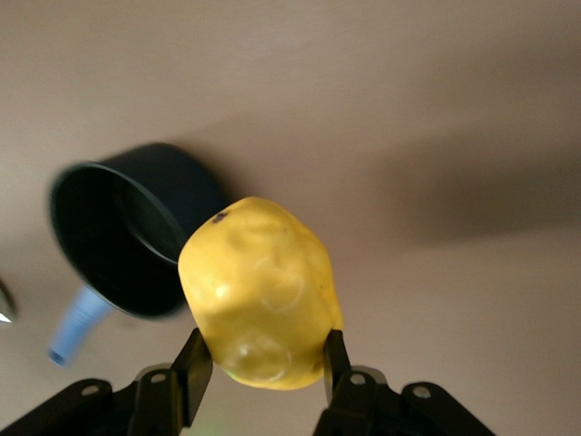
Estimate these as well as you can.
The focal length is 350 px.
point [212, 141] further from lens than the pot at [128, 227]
no
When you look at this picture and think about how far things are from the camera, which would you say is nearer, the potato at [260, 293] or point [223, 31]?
potato at [260, 293]
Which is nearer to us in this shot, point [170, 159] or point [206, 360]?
point [206, 360]
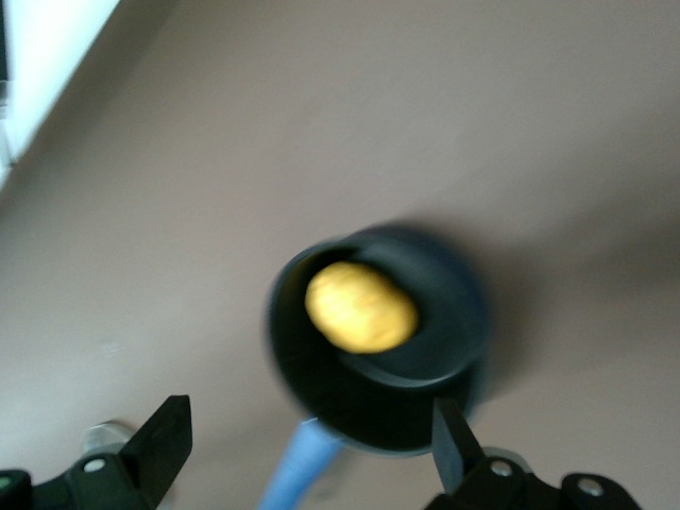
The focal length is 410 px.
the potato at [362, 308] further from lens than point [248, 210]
no
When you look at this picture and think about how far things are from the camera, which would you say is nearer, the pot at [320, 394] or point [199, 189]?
pot at [320, 394]
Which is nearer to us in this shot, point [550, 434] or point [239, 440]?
point [550, 434]
